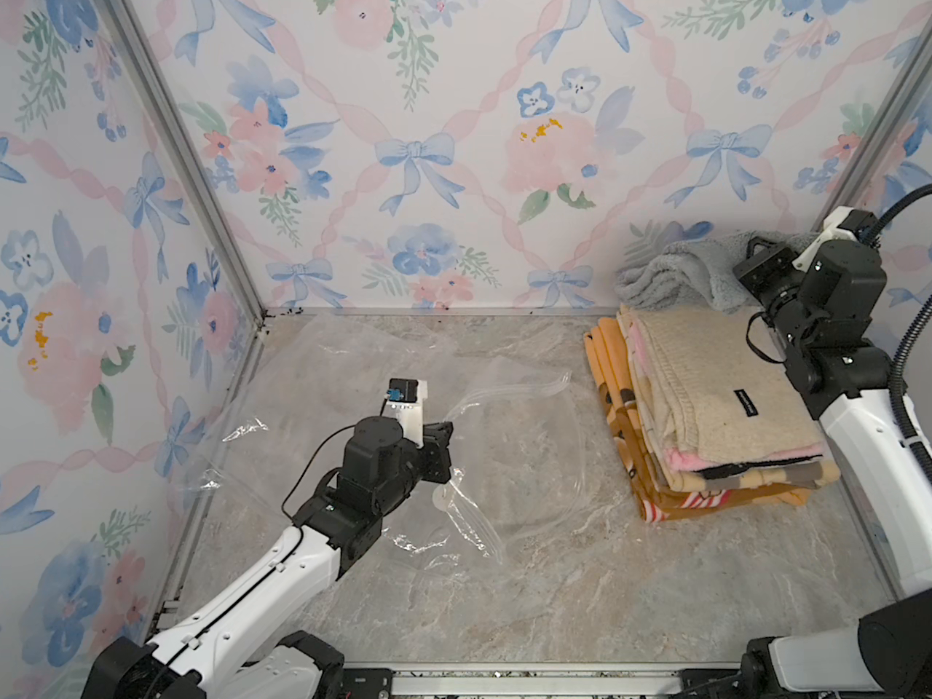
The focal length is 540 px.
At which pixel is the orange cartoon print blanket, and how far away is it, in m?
(626, 428), 1.004 m
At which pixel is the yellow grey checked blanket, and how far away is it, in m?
(786, 478), 0.875 m
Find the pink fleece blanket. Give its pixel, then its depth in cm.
(657, 421), 87.6 cm
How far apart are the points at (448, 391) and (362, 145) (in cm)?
48.6
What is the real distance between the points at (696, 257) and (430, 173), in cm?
52.7
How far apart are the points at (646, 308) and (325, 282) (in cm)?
70.6
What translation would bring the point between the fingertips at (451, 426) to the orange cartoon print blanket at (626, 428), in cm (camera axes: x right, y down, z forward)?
31.2, 2.4, 18.3
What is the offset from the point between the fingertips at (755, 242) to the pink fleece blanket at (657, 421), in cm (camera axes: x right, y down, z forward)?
-9.1, 25.8, 13.6
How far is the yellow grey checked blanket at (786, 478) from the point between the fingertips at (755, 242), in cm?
39.3
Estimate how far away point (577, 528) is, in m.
0.921
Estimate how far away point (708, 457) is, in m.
0.838
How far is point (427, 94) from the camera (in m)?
0.910
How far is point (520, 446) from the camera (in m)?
1.020
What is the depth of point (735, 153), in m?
0.983
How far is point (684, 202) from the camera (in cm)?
106.5
